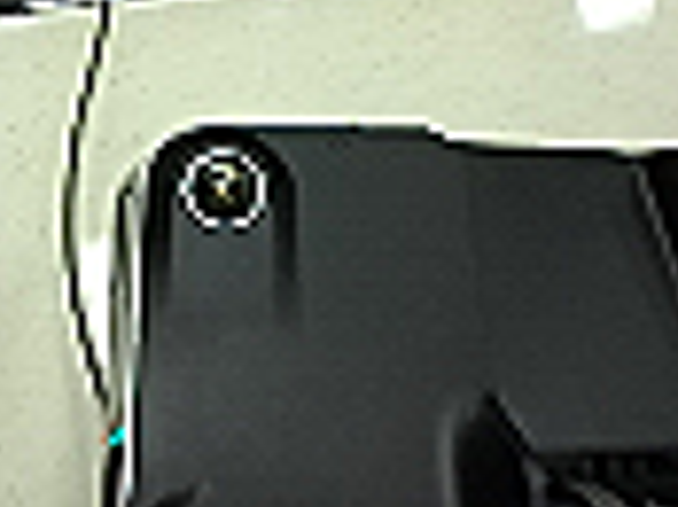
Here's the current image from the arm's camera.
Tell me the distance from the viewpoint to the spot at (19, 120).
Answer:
73.2 cm.
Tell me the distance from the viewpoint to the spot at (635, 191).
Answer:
57.7 cm.
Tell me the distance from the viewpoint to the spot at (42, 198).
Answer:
72.5 cm.
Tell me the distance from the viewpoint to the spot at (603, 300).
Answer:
53.2 cm.
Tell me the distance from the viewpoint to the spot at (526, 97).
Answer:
88.9 cm.
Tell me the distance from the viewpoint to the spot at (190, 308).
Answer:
42.7 cm.
